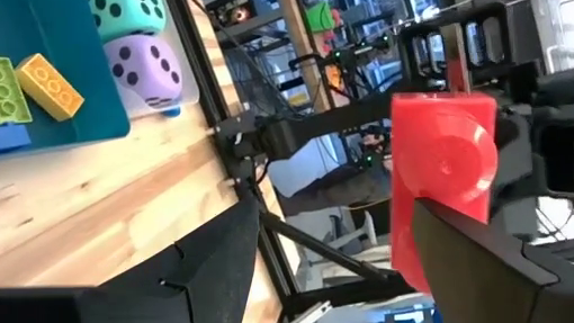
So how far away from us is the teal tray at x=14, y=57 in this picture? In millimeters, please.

I'd estimate 390 mm.

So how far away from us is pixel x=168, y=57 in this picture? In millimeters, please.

I'd estimate 499 mm.

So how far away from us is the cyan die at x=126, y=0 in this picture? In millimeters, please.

I'd estimate 454 mm.

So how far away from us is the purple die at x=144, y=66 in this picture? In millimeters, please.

I'd estimate 456 mm.

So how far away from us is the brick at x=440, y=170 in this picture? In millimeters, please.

I'd estimate 100 mm.

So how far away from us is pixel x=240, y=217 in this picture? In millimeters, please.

I'd estimate 90 mm.

